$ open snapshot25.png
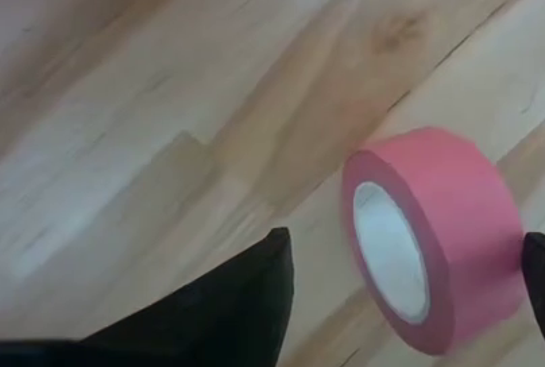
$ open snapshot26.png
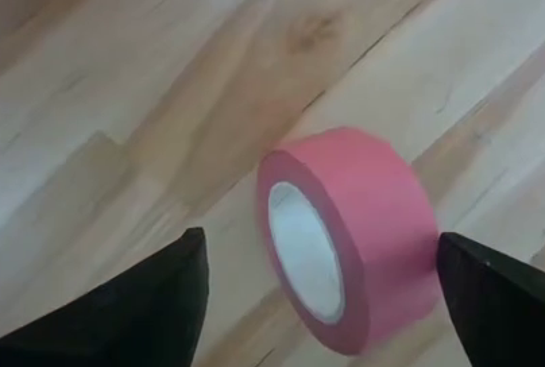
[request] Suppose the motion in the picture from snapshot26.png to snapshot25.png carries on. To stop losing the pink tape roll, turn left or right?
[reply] right
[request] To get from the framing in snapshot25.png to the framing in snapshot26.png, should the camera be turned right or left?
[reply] right
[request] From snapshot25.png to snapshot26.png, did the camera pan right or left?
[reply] right
